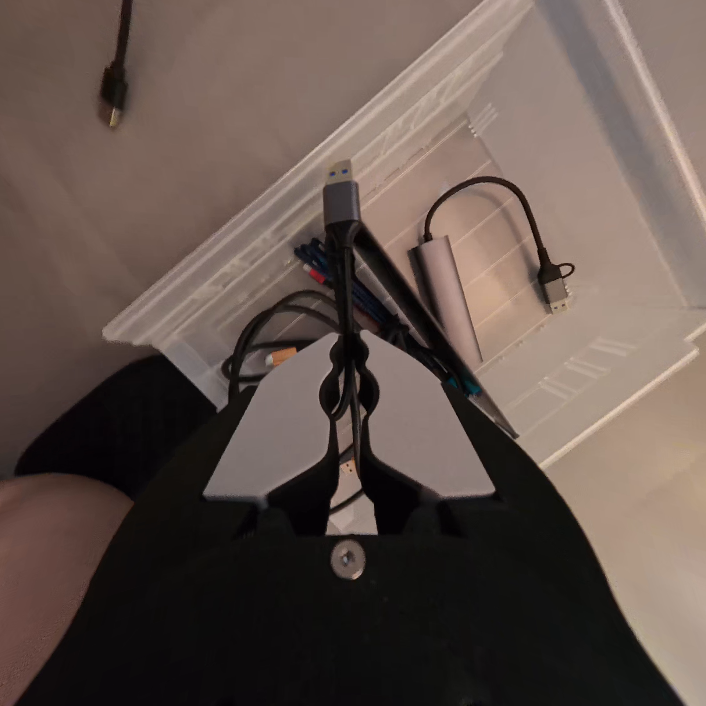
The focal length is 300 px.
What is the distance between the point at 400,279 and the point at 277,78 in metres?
0.181

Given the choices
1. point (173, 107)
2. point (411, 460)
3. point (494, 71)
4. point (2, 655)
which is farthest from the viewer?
point (173, 107)

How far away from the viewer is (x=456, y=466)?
0.070m

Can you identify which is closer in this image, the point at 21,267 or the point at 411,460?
the point at 411,460

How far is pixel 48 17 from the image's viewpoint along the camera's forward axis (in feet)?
0.643

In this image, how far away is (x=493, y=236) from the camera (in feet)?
0.814

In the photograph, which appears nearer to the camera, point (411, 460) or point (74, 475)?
point (411, 460)

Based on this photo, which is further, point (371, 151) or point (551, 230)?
point (551, 230)

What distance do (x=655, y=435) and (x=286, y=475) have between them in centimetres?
40.2

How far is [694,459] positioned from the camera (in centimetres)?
31.1

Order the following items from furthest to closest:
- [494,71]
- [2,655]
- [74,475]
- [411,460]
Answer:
[74,475] → [494,71] → [2,655] → [411,460]

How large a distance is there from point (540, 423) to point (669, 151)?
0.159 m

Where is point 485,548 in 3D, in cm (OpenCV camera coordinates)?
(2.3, 3.4, 5.2)

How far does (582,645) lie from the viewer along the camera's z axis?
41mm

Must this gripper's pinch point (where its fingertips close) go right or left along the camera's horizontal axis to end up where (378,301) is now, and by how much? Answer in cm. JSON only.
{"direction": "right", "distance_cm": 2.1}

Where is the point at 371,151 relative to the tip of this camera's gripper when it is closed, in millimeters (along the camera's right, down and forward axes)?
(12, -107, 22)

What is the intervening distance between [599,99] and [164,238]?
28.9 centimetres

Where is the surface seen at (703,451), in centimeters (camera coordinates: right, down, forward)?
(36.6, 10.3, 31.0)

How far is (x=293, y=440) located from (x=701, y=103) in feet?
1.337

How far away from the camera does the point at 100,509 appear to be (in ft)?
0.703

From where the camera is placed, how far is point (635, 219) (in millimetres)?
183

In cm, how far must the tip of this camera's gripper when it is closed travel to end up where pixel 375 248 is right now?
6.0

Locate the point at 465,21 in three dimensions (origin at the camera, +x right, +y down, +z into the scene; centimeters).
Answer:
(4.9, -14.5, 12.9)

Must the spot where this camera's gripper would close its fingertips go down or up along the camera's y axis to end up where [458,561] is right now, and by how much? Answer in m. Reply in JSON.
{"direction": "down", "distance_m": 0.042}

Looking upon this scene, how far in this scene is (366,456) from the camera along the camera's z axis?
7.3cm

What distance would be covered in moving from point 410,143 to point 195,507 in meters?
0.233

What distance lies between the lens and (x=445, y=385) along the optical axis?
0.097m
